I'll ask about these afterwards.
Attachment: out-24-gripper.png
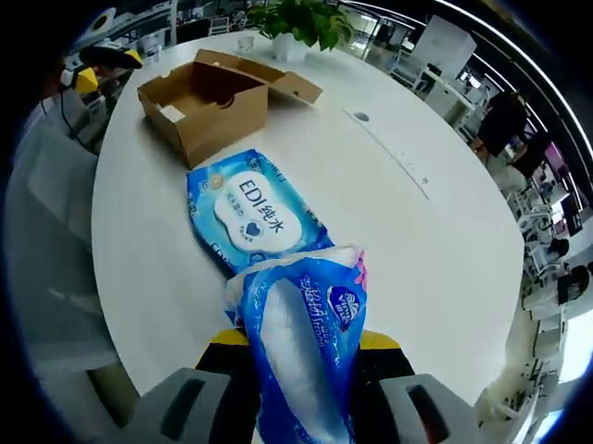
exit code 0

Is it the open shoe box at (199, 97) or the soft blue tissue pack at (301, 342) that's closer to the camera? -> The soft blue tissue pack.
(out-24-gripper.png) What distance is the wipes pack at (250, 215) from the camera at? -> 7.9 inches.
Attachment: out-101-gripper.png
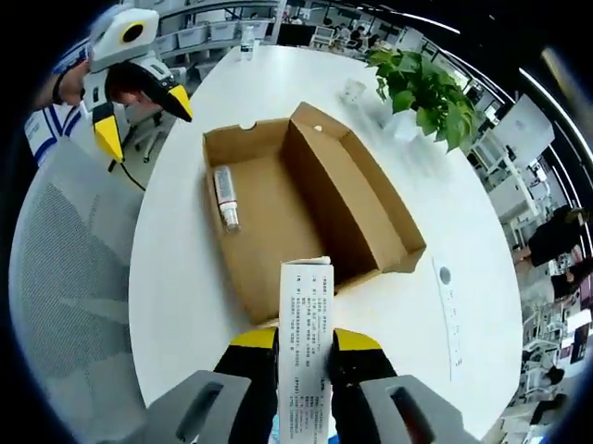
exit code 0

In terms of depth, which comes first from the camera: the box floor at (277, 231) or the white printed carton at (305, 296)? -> The white printed carton.
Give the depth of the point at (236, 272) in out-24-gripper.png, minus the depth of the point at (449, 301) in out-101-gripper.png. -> -5.8 inches.
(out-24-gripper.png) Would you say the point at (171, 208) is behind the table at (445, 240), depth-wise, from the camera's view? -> No.
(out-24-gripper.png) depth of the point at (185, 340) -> 6.5 inches.
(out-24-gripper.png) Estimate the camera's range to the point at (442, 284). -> 10.2 inches.
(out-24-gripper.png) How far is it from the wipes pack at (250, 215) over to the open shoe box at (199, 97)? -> 15.0 inches.
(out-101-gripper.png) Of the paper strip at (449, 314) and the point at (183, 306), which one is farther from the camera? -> The paper strip at (449, 314).
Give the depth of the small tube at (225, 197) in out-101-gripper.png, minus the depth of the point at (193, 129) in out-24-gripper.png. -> 3.1 inches.
